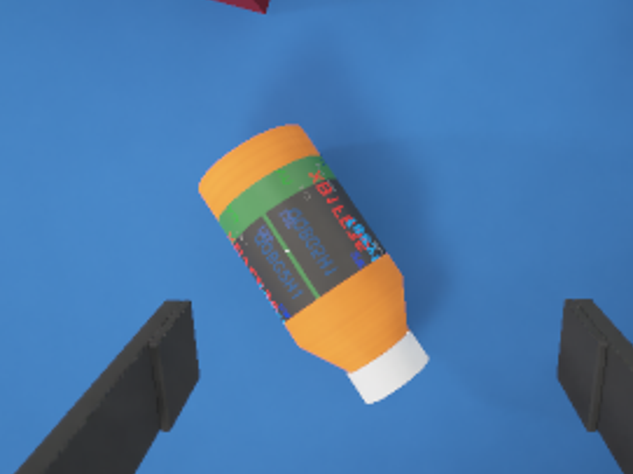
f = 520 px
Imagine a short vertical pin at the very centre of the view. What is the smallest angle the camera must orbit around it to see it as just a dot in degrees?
14
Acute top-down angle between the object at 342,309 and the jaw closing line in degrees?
56
